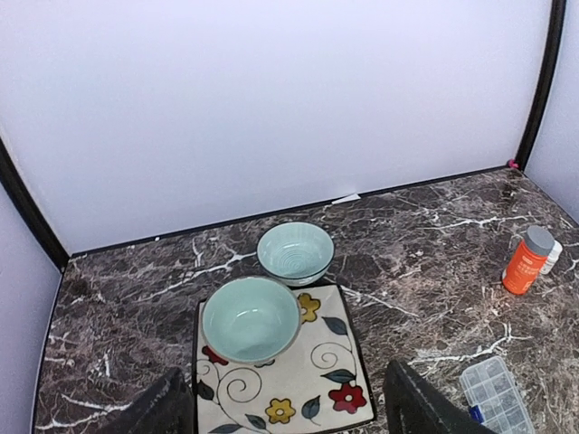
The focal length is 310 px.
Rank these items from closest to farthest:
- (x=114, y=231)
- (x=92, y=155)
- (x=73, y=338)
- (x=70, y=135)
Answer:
1. (x=73, y=338)
2. (x=70, y=135)
3. (x=92, y=155)
4. (x=114, y=231)

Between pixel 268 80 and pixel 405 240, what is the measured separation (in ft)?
1.170

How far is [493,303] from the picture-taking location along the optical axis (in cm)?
39.6

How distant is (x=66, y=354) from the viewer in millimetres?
377

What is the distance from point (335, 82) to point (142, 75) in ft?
1.029

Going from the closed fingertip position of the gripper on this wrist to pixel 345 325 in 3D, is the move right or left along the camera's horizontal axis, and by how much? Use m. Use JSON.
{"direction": "right", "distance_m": 0.081}

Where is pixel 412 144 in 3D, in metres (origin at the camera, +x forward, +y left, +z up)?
(0.601, -0.274, 0.156)

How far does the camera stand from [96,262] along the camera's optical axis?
1.729 feet

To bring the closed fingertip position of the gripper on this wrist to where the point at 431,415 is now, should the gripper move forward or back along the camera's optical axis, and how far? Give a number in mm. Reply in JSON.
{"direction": "back", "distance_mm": 34}

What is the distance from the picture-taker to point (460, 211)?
56.2 cm

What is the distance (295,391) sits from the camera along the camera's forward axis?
1.088 ft

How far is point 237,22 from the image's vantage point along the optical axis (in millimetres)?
392

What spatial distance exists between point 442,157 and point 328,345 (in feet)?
1.672

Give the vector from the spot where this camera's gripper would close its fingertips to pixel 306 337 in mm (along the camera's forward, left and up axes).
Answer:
(296, -30, -103)

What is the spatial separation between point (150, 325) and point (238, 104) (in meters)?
0.373

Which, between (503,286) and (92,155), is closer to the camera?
(503,286)

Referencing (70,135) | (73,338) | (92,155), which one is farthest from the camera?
(92,155)

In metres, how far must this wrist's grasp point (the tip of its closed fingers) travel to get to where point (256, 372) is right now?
0.298

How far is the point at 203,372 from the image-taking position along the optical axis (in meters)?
0.350

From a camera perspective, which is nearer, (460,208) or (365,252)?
(365,252)

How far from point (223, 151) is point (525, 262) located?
1.717 ft

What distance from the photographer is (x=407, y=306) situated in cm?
41.7

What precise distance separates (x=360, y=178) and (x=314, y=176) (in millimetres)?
104

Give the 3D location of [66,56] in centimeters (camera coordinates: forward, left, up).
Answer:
(35.0, 32.9, 24.7)

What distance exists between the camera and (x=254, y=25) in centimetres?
40.1

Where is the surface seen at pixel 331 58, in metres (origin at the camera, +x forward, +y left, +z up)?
(0.458, -0.081, 0.262)

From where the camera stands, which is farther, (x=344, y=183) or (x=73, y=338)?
(x=344, y=183)
